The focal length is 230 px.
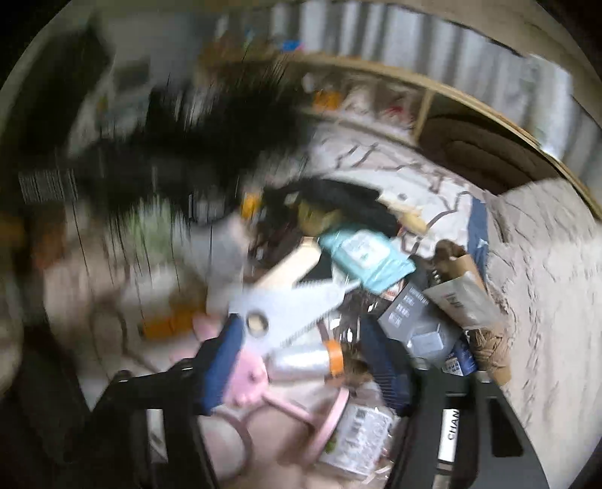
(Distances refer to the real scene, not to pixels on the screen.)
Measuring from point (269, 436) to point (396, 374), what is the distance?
0.225m

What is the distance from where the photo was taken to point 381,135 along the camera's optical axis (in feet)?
2.654

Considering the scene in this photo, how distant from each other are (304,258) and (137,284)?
0.277 metres

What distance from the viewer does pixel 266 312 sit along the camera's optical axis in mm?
281

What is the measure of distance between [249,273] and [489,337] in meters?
0.353

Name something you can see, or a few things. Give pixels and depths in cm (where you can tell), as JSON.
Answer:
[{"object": "dark box", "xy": [410, 312], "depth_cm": 24.2}, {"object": "small orange-capped bottle", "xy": [305, 361], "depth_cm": 24.3}, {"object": "brown paper bag", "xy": [472, 268]}]

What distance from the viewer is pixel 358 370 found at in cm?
25.3

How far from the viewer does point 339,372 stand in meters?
0.247

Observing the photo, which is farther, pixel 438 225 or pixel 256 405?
pixel 438 225

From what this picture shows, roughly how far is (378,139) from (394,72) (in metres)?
0.290

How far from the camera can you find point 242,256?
320 mm

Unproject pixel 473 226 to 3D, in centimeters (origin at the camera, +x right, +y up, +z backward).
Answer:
(45.1, 8.8, -49.0)

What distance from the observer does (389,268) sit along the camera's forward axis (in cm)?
34.6

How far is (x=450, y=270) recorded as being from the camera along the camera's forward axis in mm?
289

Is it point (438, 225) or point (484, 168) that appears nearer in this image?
point (438, 225)

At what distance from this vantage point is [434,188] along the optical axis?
55.6 cm

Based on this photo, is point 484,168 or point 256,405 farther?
point 484,168

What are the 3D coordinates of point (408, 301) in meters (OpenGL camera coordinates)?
(0.124, -0.050, -0.251)
